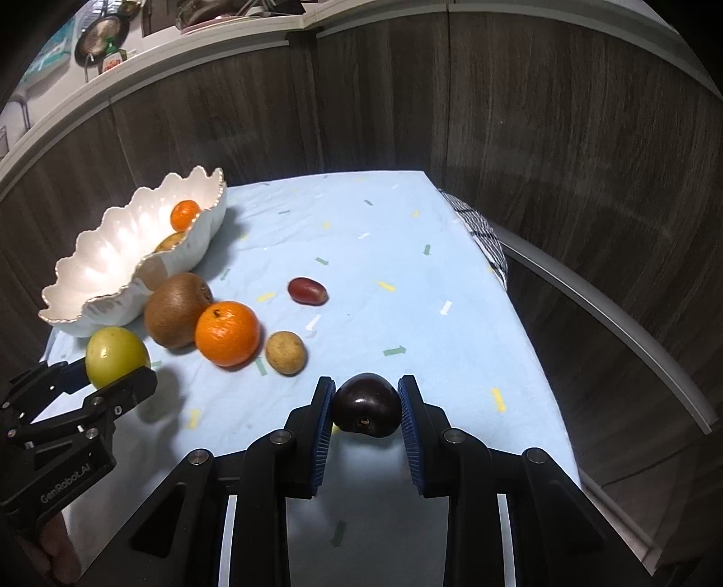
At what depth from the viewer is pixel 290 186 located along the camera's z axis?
372mm

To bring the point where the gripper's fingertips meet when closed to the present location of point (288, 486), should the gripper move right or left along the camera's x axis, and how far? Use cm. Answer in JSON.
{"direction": "left", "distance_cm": 2.2}

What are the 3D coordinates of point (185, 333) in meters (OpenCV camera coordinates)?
(-0.132, 0.016, 0.174)

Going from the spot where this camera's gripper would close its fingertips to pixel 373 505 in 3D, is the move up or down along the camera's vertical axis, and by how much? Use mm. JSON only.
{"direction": "down", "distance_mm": 61}

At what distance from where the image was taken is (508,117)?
0.800 feet

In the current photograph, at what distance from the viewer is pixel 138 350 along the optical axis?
128mm

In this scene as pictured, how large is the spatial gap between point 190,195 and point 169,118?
0.861 ft

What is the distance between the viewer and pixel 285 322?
0.202 metres

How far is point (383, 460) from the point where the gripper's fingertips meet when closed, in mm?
43

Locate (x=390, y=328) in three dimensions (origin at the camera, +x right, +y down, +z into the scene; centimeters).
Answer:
(1.7, 1.1, 19.0)

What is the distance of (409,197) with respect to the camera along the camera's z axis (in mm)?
311

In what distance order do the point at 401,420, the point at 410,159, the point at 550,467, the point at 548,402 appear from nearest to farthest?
the point at 550,467, the point at 401,420, the point at 548,402, the point at 410,159

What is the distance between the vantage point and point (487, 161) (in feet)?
1.014

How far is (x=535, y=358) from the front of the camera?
0.515 ft

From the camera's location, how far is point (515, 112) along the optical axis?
231 mm

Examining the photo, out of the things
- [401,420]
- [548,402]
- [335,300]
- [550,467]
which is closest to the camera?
[550,467]

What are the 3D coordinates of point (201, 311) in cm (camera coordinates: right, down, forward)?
(-11.9, 0.0, 17.8)

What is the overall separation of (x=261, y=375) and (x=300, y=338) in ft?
0.120

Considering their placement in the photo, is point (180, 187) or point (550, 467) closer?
point (550, 467)

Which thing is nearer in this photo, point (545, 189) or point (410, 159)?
point (545, 189)

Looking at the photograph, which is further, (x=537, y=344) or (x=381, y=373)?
(x=537, y=344)

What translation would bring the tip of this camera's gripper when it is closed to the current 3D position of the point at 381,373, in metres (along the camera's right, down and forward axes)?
(0.009, 0.001, 0.039)

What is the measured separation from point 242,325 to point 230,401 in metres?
0.051

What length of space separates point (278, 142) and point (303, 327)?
0.553 metres

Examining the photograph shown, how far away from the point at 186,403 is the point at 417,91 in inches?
18.62

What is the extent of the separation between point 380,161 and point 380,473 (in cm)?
51.5

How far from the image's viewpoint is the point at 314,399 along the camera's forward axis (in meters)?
0.099
